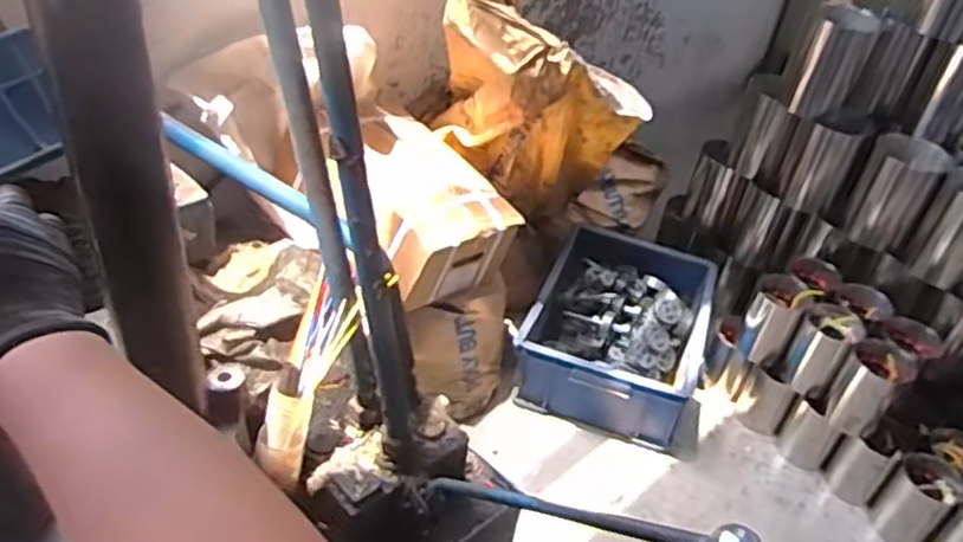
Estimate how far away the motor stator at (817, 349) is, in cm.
128.3
